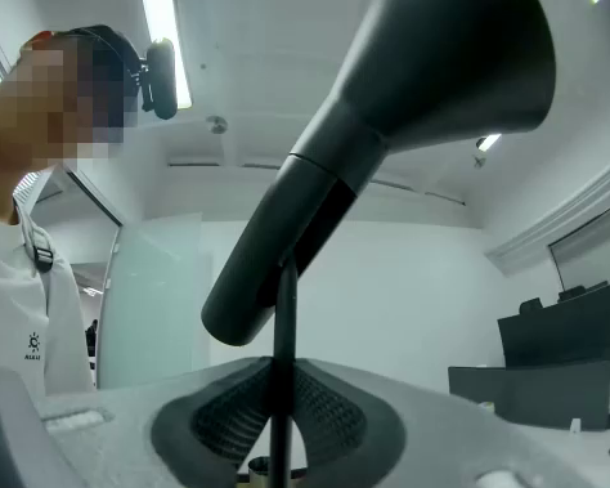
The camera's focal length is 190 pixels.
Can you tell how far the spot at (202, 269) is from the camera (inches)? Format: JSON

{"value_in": 66.4}

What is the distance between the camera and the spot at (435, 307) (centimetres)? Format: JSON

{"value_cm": 199.2}

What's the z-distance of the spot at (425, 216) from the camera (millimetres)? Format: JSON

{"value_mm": 2850}

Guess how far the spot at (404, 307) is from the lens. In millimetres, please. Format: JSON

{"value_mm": 1908}

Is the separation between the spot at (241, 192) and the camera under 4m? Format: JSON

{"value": true}

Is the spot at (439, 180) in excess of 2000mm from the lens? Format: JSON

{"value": true}

